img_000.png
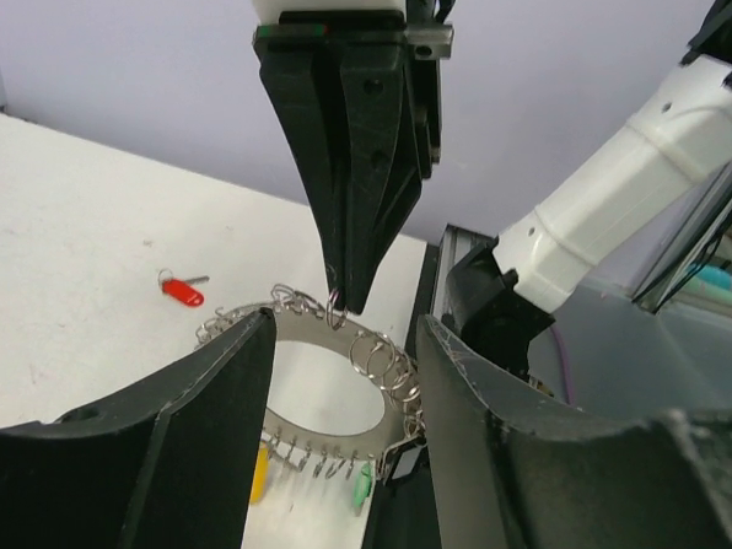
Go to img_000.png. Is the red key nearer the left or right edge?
left
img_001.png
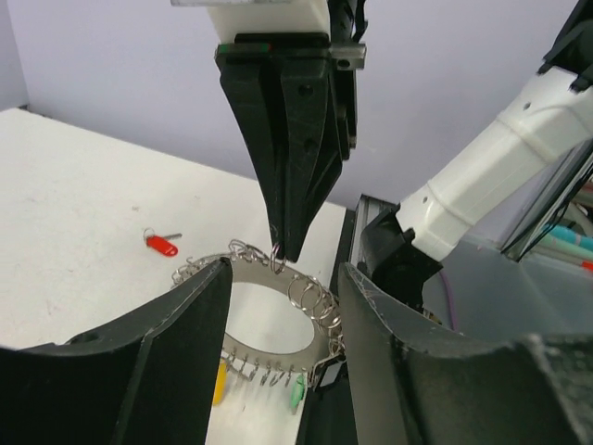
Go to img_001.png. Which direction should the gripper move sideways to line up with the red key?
left
